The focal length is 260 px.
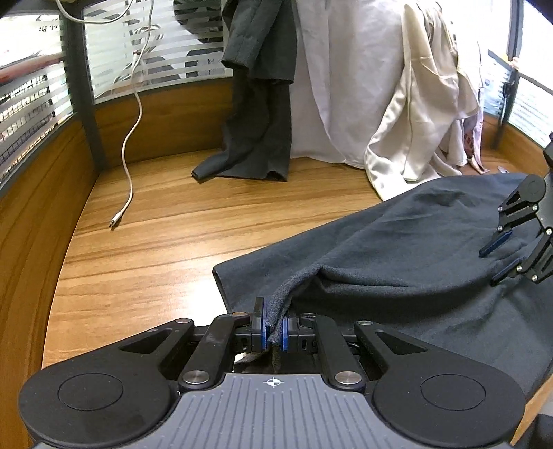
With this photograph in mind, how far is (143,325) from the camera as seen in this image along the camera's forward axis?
204 millimetres

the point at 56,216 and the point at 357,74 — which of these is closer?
the point at 56,216

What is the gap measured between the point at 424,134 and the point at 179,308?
1.421 feet

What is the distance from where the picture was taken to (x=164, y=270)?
0.823ft

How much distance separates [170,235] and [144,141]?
22.1 centimetres

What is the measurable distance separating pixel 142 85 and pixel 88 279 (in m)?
0.313

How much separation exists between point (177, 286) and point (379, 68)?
41.2 centimetres

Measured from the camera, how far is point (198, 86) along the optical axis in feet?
1.193

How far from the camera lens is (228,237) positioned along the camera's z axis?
290 millimetres

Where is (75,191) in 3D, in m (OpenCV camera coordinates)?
(-0.287, -0.067, 0.296)

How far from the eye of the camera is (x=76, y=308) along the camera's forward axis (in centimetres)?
20.4

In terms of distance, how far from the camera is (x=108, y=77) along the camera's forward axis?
0.304 meters

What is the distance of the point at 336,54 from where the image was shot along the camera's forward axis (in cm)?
32.1

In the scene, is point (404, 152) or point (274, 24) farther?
point (404, 152)

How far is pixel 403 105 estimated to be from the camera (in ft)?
1.140

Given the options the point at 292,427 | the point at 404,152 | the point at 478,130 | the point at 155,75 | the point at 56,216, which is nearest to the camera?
the point at 292,427

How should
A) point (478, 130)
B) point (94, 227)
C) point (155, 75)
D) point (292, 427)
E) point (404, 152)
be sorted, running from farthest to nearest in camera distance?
point (478, 130) > point (404, 152) > point (155, 75) > point (94, 227) > point (292, 427)

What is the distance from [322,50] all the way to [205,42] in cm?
18.8

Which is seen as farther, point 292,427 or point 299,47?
point 299,47

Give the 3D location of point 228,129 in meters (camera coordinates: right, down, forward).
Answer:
(-0.072, -0.174, 0.392)

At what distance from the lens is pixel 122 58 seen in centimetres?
29.6

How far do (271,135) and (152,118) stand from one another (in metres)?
0.203

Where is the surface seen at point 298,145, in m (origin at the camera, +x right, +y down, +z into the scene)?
(0.042, -0.153, 0.415)
